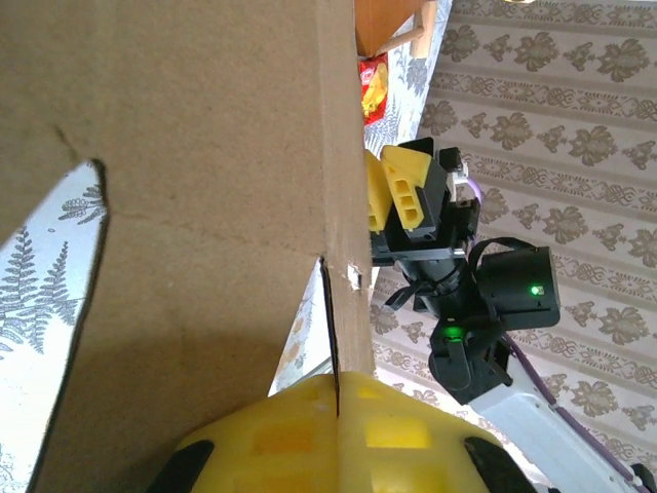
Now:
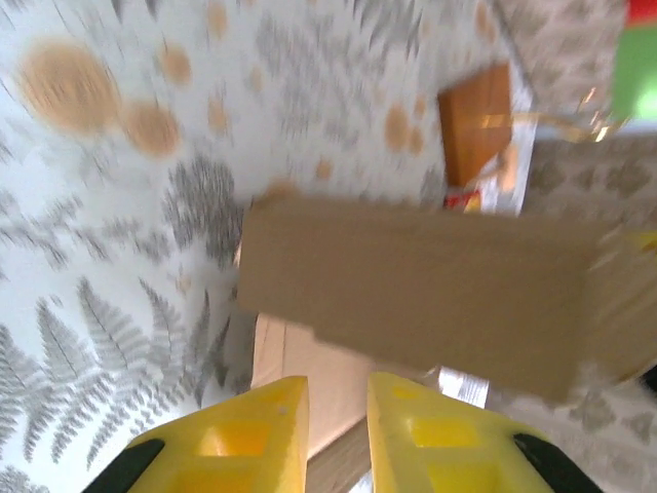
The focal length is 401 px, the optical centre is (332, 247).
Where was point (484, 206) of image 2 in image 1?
[393, 77]
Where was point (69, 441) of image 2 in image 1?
out of view
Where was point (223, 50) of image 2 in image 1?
out of view
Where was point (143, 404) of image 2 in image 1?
out of view
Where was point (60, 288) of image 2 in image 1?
out of view
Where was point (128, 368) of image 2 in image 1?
out of view
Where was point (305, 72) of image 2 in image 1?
out of view
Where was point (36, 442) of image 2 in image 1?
out of view
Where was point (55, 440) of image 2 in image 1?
out of view
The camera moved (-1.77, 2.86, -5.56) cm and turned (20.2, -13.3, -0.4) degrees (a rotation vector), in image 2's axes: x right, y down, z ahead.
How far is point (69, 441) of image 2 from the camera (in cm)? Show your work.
Match in image 1: out of view, so can't triangulate
Depth by eye ≈ 20.4 cm
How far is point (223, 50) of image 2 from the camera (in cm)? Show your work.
Match in image 1: out of view, so can't triangulate
Depth by eye ≈ 24.6 cm
